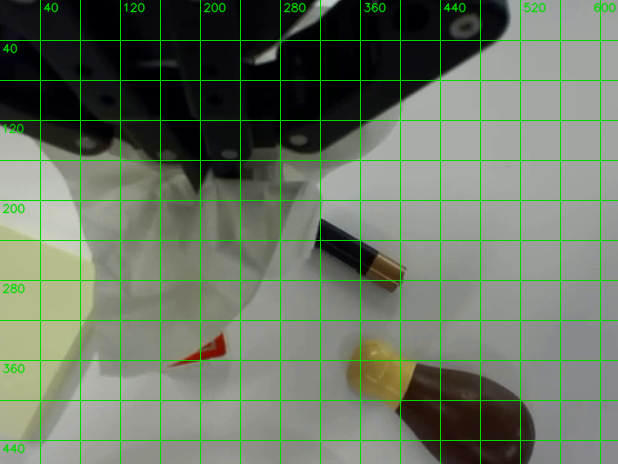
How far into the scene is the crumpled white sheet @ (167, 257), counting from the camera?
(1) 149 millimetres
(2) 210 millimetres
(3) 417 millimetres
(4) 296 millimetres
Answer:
(1) 149 millimetres
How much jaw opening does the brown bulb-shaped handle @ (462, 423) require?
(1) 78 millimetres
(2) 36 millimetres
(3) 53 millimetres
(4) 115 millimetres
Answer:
(2) 36 millimetres
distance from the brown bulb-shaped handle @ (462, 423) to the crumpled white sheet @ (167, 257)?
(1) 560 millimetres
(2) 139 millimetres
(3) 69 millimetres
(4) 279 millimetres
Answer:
(2) 139 millimetres
